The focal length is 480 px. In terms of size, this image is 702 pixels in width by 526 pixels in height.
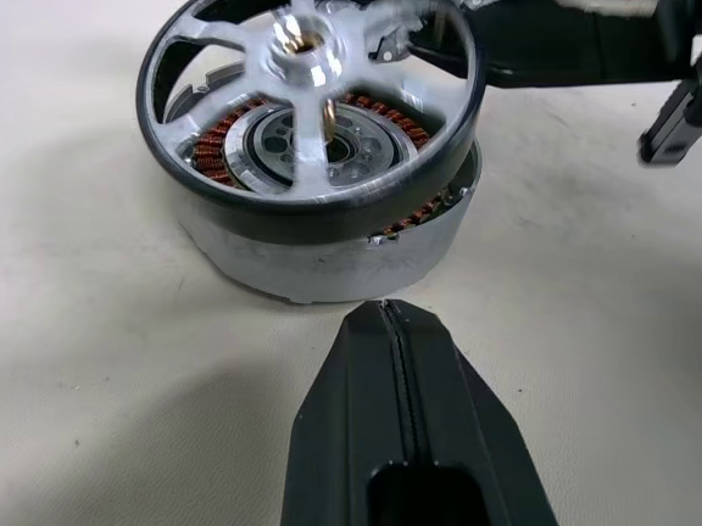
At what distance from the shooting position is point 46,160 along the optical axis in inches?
6.06

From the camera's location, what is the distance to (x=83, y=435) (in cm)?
10.1

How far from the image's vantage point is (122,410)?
0.105 metres

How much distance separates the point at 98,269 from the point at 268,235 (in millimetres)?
59

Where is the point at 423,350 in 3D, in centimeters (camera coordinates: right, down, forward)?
(1.1, 1.3, 7.2)

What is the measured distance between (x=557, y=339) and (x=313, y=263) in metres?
0.069

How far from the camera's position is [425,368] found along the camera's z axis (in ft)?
0.225

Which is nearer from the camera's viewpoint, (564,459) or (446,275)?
(564,459)

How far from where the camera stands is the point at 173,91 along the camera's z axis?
13.1cm

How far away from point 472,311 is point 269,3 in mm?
96

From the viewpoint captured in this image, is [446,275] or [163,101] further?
[446,275]

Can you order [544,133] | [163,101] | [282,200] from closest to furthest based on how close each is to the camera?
1. [282,200]
2. [163,101]
3. [544,133]

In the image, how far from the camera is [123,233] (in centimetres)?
13.9

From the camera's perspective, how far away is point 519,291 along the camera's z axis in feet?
0.457

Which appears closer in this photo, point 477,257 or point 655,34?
point 655,34

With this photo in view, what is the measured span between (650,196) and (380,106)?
11.3 cm

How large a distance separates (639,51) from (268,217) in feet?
0.330

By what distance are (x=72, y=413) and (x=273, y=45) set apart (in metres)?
0.093

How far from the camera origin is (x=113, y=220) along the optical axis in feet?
0.464

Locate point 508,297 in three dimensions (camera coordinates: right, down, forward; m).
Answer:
(0.045, 0.010, 0.137)

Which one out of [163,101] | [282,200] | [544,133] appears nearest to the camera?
[282,200]

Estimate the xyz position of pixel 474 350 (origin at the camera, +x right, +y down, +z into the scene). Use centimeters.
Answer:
(3.2, 2.3, 12.5)

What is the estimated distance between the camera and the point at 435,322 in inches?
3.16
